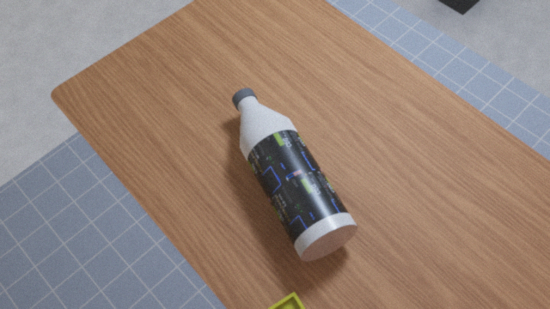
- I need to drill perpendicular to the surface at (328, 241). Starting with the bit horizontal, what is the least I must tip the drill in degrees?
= 0
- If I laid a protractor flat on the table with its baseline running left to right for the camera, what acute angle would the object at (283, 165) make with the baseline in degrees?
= 63
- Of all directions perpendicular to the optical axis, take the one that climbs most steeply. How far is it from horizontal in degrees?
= 31
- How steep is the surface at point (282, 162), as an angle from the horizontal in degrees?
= 12
